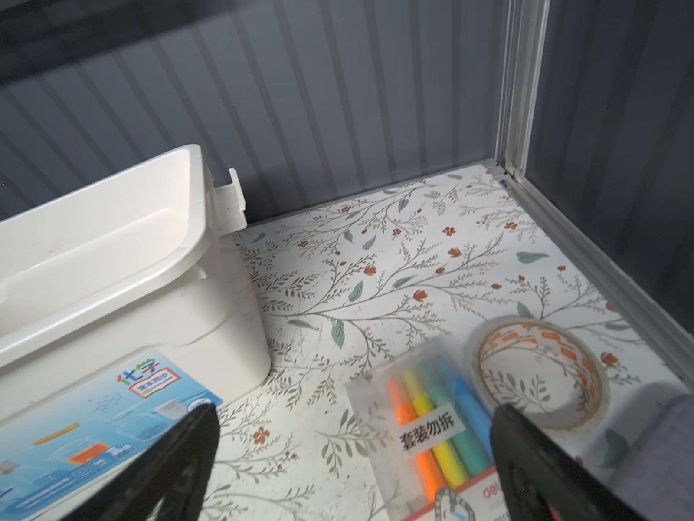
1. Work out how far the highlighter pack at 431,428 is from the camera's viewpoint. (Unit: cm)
21.8
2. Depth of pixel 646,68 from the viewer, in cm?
25.1
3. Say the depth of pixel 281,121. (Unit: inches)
17.9
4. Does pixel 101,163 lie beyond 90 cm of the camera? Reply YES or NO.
NO
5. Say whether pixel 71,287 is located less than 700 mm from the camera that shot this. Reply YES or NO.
YES
